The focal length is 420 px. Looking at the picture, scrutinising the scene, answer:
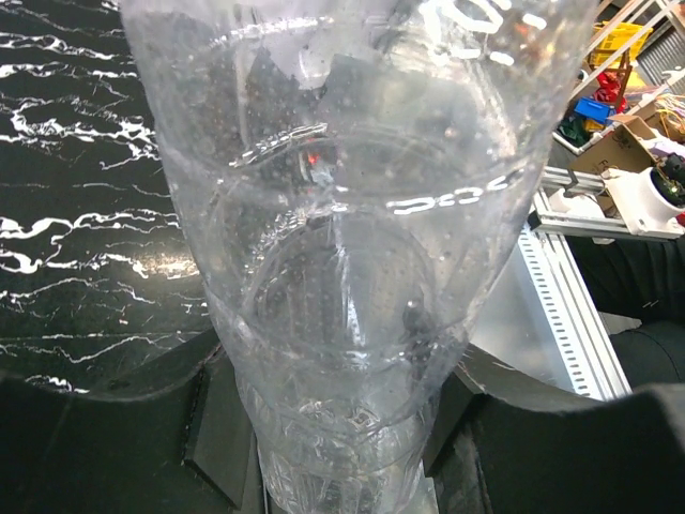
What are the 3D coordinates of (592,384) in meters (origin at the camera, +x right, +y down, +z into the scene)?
(0.381, 0.190, 0.635)

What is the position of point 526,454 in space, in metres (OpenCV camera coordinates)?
(0.025, 0.026, 0.056)

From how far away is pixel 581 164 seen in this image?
7.624 feet

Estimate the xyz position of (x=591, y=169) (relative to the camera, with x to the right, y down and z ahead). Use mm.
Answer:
(1354, -500, 2265)

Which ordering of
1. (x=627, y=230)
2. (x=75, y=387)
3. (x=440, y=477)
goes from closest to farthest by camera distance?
1. (x=440, y=477)
2. (x=75, y=387)
3. (x=627, y=230)

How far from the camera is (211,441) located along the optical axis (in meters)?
0.08

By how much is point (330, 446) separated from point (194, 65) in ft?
0.26

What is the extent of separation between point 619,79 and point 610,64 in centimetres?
12.1

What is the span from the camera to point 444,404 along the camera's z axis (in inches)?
3.51

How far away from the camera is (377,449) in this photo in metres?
0.09

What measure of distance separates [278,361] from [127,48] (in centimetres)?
66.7

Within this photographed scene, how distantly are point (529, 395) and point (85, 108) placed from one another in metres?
0.61

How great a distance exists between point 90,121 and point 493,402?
1.948 feet

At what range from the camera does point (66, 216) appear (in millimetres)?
449

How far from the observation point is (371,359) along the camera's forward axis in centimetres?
8.1

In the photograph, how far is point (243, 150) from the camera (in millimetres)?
69

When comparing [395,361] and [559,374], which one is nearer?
[395,361]

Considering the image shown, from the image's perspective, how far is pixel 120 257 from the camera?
1.482 ft

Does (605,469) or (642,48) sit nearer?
(605,469)

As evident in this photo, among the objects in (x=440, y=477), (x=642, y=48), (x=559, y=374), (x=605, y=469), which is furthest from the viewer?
(x=642, y=48)

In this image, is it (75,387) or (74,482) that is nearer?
(74,482)

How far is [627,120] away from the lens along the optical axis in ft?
7.04

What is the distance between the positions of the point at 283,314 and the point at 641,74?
13.552 ft
